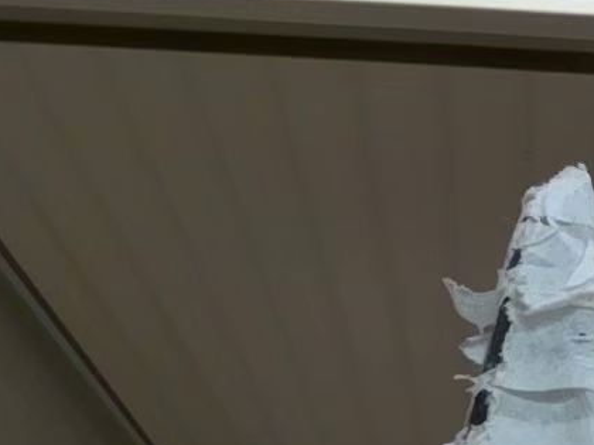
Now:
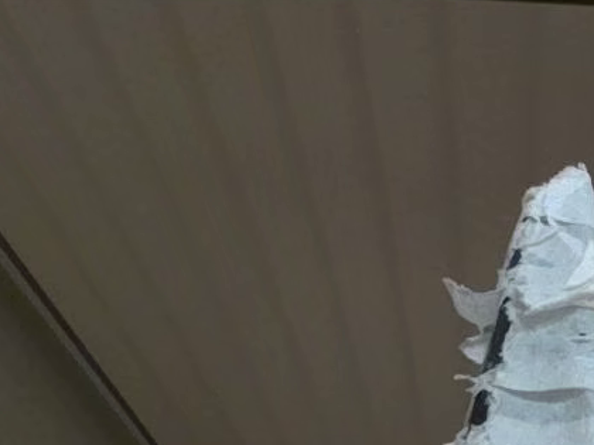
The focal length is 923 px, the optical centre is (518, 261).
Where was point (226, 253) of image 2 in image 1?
[238, 289]
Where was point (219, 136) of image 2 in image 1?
[234, 185]
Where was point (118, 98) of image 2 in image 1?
[139, 151]
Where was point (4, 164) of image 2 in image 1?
[29, 209]
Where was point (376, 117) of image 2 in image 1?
[382, 170]
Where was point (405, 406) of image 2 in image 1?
[407, 428]
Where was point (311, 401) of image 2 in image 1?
[317, 424]
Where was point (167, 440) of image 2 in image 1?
out of view
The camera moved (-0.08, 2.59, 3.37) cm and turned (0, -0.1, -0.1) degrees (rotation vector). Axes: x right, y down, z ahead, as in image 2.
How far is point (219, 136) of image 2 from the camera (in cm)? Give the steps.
Match in image 1: (234, 185)
Lens distortion: small
Without the rotation = (234, 185) rotated by (0, 0.1, 0.1) degrees = (236, 185)
Parallax in y = 185 - 136 = 49 px
Pixels from centre = 185 - 261 = -76 px
Depth = (focal length * move down - pixels from centre * move ahead) / parallax = (923 * 2.59 - (-76) * 3.37) / 49 = (2390.57 - (-256.12)) / 49 = 2646.69 / 49 = 54.0 cm
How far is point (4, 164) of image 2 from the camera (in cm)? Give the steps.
Match in image 1: (29, 209)
Lens distortion: small
Without the rotation = (29, 209) rotated by (0, 0.1, 0.1) degrees = (31, 208)
Parallax in y = 208 - 164 = 44 px
Pixels from centre = 208 - 261 = -53 px
Depth = (focal length * move down - pixels from centre * move ahead) / parallax = (923 * 2.59 - (-53) * 3.37) / 44 = (2390.57 - (-178.61)) / 44 = 2569.18 / 44 = 58.4 cm
